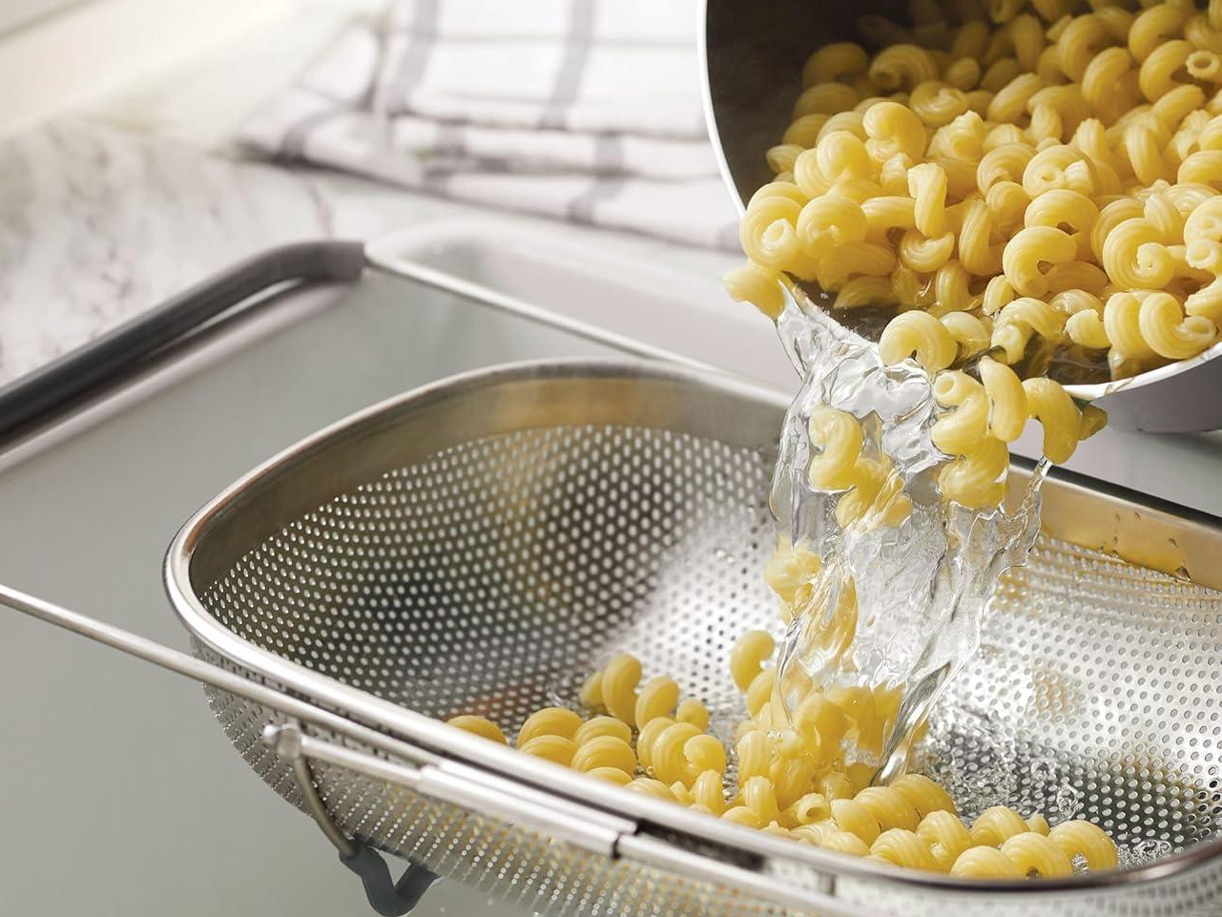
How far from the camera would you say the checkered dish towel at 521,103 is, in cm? 153.5cm
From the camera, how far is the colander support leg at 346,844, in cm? 112.4cm
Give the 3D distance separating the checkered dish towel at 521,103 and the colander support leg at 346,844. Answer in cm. 52.1cm
